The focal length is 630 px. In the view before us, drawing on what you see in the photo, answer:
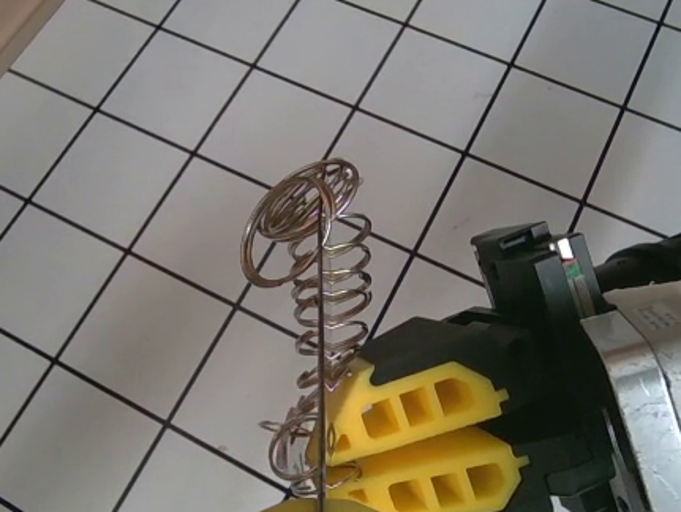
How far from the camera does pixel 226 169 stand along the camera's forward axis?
1.699ft

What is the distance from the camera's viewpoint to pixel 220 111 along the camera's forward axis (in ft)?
1.78

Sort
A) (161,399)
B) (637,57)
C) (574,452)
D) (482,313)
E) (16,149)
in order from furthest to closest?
(637,57)
(16,149)
(161,399)
(482,313)
(574,452)

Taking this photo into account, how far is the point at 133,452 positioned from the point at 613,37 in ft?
1.73

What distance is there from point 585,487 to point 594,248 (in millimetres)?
335

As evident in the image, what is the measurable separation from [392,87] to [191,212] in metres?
0.20

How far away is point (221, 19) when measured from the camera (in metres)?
0.58

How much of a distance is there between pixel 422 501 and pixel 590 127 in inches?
16.97

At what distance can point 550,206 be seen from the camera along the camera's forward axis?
0.50 metres

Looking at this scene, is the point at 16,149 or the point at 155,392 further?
the point at 16,149

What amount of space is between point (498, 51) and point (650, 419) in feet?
1.63

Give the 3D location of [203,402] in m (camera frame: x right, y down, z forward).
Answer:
(-0.099, 0.105, 0.440)

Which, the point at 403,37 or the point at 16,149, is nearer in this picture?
the point at 16,149

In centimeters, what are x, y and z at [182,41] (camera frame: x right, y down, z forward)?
(-14.3, -19.3, 57.1)

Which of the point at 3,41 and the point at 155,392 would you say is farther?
the point at 3,41

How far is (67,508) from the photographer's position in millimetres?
410

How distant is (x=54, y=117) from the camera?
0.54 meters

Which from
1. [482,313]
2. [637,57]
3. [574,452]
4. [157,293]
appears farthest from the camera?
[637,57]

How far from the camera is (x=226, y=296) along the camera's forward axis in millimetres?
473

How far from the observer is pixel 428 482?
0.18 m

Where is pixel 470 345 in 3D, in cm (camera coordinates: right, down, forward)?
(3.8, 2.6, 18.3)

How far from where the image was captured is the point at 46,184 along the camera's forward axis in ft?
1.68

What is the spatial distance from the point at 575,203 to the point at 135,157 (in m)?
0.36
